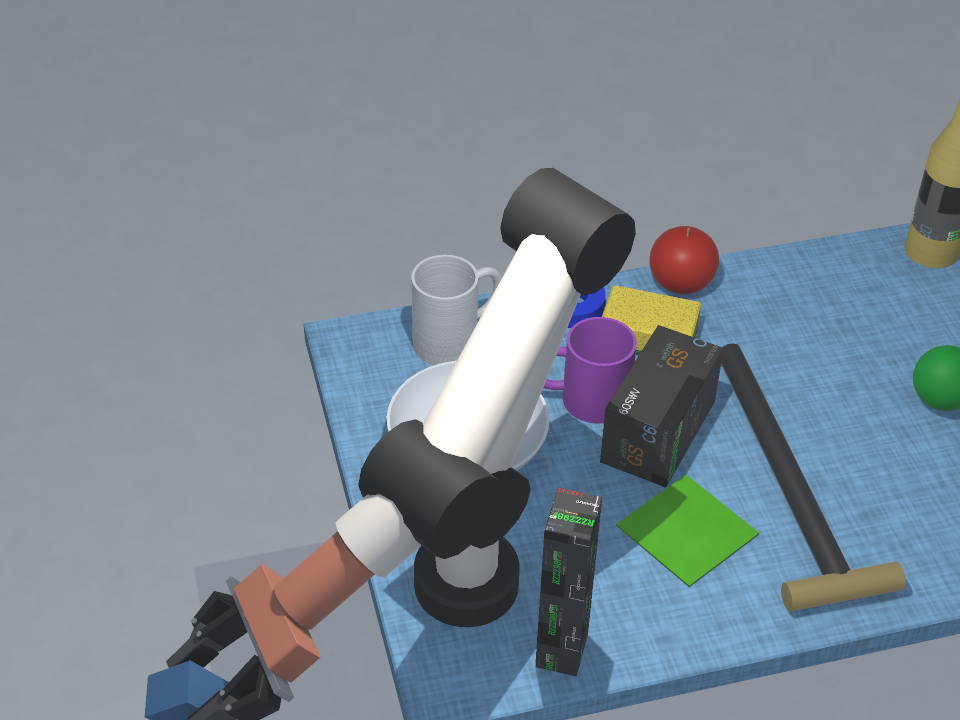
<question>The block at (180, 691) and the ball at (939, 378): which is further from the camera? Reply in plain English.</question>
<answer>Probably the ball.</answer>
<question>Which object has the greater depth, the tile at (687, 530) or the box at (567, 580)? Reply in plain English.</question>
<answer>That's the tile.</answer>
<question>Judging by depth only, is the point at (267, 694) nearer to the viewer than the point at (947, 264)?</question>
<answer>Yes.</answer>
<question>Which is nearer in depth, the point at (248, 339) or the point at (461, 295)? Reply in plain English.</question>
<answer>The point at (461, 295), by the look of it.</answer>
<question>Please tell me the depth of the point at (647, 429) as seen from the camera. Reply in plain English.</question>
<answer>Around 154 centimetres.</answer>
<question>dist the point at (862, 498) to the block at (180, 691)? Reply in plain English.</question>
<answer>Around 70 centimetres.</answer>
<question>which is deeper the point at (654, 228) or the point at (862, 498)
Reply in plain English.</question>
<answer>The point at (654, 228) is the farther one.</answer>
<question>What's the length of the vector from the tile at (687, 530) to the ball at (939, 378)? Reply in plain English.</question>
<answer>My estimate is 31 centimetres.</answer>
